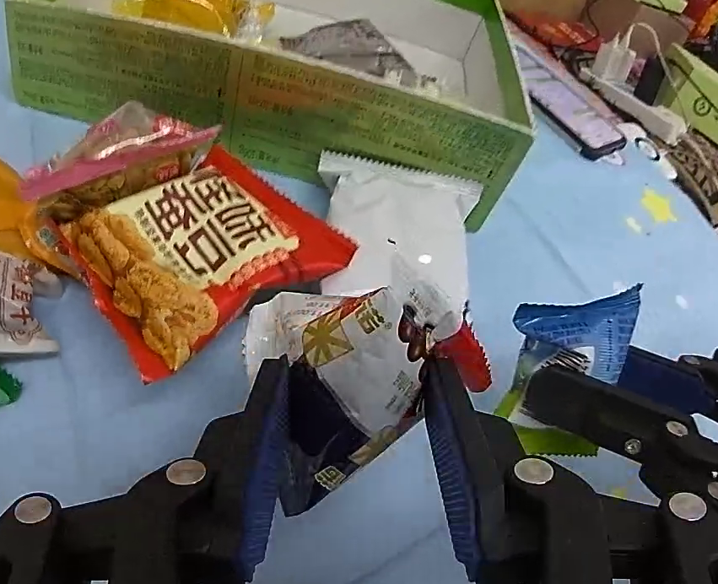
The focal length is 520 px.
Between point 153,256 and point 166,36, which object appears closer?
point 153,256

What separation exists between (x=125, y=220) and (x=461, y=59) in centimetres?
33.1

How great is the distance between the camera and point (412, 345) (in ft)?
0.35

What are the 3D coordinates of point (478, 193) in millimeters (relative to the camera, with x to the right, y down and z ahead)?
(60, -49, 252)

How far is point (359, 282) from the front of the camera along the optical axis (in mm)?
200

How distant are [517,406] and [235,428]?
3.88 inches

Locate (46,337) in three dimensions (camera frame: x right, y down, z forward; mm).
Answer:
(-114, 19, 167)

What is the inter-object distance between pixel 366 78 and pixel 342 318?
5.68 inches

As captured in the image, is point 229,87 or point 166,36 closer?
point 166,36

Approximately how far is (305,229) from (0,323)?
12.2cm

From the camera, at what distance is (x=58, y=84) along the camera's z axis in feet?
0.74

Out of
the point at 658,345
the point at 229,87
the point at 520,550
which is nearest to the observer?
the point at 520,550

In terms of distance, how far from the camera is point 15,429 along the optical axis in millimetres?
153

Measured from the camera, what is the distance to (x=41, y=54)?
8.37 inches

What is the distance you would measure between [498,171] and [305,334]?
0.548ft

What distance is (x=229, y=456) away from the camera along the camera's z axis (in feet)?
0.29

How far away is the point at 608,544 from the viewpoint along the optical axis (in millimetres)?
68

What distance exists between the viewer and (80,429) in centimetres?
16.2

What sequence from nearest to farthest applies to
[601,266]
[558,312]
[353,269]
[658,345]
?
[558,312] → [353,269] → [658,345] → [601,266]

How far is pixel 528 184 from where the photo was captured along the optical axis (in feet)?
1.05

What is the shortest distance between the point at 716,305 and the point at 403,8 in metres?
0.33

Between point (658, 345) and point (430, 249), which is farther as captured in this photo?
point (658, 345)

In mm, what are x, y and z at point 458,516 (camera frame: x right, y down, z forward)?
(17, 40, 84)
